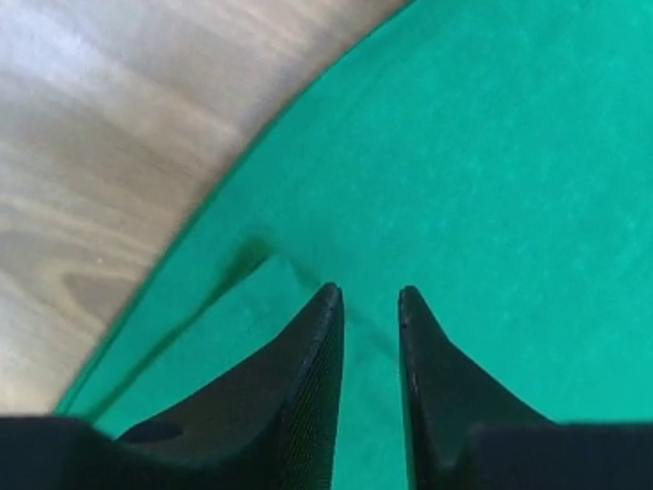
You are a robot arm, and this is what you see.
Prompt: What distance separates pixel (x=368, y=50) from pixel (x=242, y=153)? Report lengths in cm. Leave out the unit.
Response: 4.9

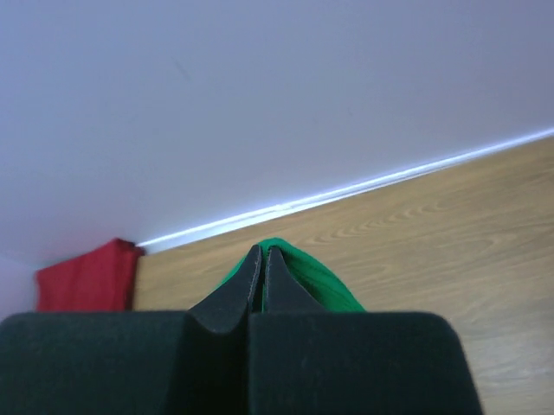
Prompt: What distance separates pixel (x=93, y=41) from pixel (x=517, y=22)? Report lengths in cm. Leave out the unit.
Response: 43.7

